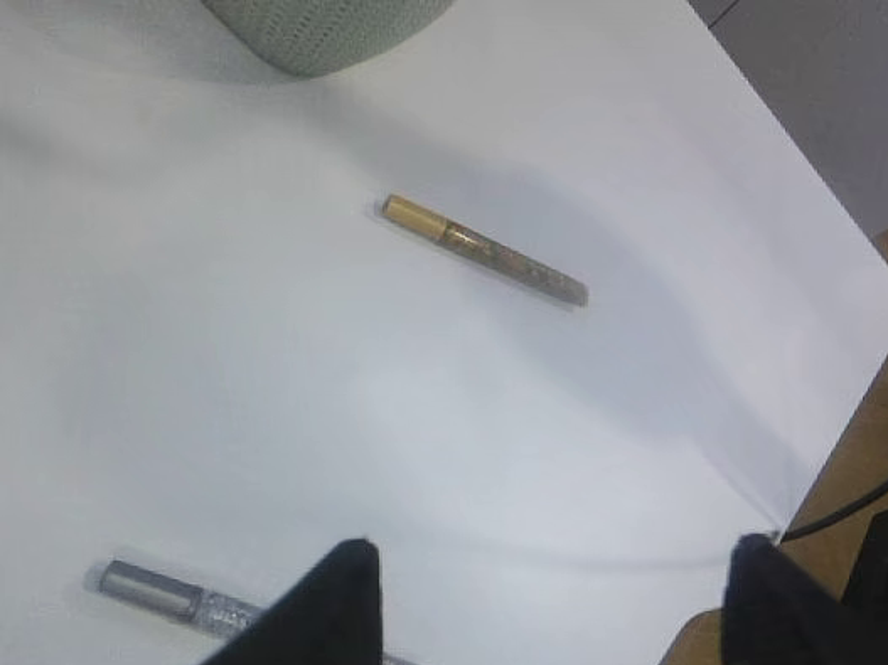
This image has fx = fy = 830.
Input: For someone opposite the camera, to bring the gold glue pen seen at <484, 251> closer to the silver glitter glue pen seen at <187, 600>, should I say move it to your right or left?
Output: Right.
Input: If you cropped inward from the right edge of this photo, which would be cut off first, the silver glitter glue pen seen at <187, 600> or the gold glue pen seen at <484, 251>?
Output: The gold glue pen.
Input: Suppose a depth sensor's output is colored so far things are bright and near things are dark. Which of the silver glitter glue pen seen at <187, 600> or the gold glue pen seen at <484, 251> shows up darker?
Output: The silver glitter glue pen.
